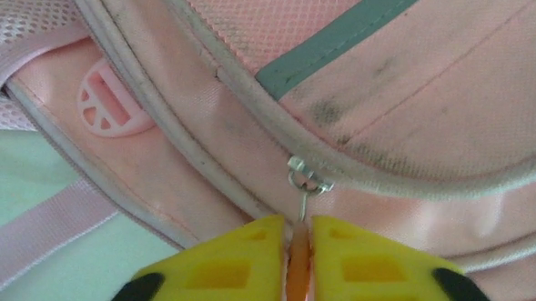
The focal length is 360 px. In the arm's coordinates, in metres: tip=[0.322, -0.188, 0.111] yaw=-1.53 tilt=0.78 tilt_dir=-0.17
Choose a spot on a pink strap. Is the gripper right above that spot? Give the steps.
Pink strap: at (77, 210)
Where the gripper would land: (298, 232)
Gap right in the image: about -0.086 m
Gap up in the image: about 0.005 m
Image right, in the arm's axes = (cos(yaw), sin(yaw)) = (cos(-1.53), sin(-1.53)) = (0.041, -0.999)
Image up, in the arm's axes = (-sin(yaw), cos(yaw)) = (0.999, 0.041)
Move = gap right * image right + gap up * image up = -0.086 * (0.041, -0.999) + 0.005 * (0.999, 0.041) = (0.001, 0.086) m
Target = tip + move = (0.322, -0.188) + (0.001, 0.086) = (0.323, -0.102) m
Length of the move = sqrt(0.001^2 + 0.086^2) = 0.086 m
Lined up (within 0.02 m)? 0.086 >= 0.02, so no
